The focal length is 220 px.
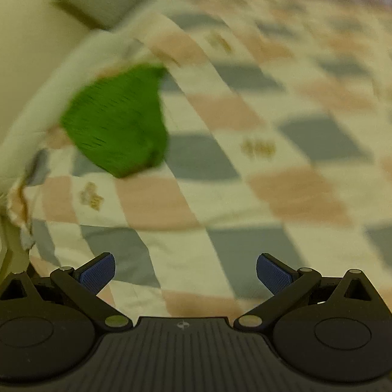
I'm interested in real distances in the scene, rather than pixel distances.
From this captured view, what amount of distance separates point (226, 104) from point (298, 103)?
188 mm

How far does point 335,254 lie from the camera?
310 mm

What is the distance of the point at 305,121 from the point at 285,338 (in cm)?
51.6

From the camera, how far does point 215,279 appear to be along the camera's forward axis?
358 millimetres

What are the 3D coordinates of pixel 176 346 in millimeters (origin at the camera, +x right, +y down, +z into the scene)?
(-4, 38, 47)

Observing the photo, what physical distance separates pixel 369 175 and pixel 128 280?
0.522 metres

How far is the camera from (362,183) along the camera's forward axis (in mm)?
342

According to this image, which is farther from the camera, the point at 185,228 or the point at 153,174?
the point at 153,174

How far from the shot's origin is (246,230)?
390 millimetres

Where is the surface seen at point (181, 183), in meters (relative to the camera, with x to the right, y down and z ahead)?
(-0.032, -0.027, 0.479)

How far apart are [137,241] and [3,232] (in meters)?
0.813

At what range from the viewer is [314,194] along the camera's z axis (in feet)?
1.222

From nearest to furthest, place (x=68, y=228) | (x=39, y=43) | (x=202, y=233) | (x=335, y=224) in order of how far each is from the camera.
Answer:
(x=335, y=224)
(x=202, y=233)
(x=68, y=228)
(x=39, y=43)

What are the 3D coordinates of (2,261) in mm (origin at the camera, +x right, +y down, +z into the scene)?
(-756, 253, 601)

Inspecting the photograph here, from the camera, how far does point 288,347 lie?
4.4 centimetres

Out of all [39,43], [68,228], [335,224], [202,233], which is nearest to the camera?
[335,224]

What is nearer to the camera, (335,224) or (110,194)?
(335,224)

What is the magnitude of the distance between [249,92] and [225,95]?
0.068 m

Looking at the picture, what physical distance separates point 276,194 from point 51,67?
1.103 metres

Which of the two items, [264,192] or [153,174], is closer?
[264,192]

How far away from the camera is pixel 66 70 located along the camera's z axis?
2.226 ft

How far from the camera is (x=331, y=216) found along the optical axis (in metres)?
0.342

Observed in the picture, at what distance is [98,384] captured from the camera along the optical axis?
0.031 metres
